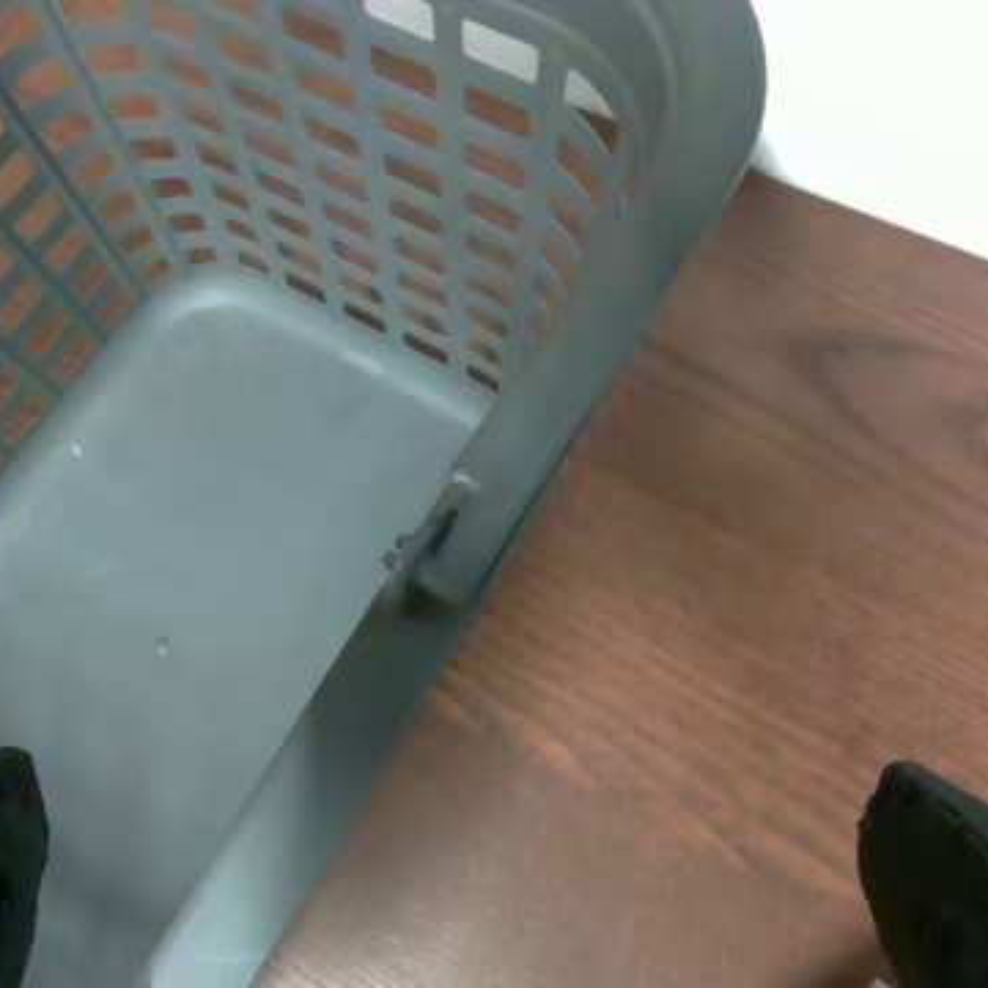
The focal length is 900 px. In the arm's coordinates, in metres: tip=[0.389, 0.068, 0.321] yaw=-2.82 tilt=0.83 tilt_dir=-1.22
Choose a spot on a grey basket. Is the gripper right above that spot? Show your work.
Grey basket: at (297, 209)
Spot straight below the gripper: (482, 834)
Offset right in the picture ≈ -0.080 m
Offset up in the picture ≈ 0.252 m
Picture right, in the arm's axes = (cos(yaw), sin(yaw)) = (cos(-2.82), sin(-2.82)) = (-0.949, -0.316)
Picture up, in the arm's axes = (-sin(yaw), cos(yaw)) = (0.316, -0.949)
Move = offset right * picture right + offset up * picture up = -0.080 * (-0.949, -0.316) + 0.252 * (0.316, -0.949) = (0.156, -0.214) m
Goal = tip + move = (0.389, 0.068) + (0.156, -0.214) = (0.545, -0.146) m
Length of the move = sqrt(0.156^2 + (-0.214)^2) = 0.265 m
Lined up (within 0.02 m)? 0.265 >= 0.02, so no
